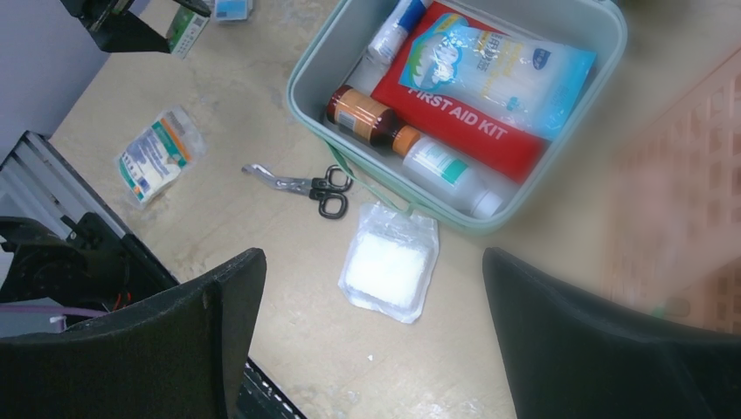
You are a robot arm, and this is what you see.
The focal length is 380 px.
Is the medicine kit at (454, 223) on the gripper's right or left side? Right.
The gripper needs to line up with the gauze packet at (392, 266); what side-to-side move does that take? Right by 1.6 cm.
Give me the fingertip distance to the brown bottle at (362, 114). 26.6 cm.
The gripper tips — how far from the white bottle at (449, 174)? 22.3 cm.
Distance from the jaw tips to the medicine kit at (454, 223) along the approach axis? 12.4 cm.
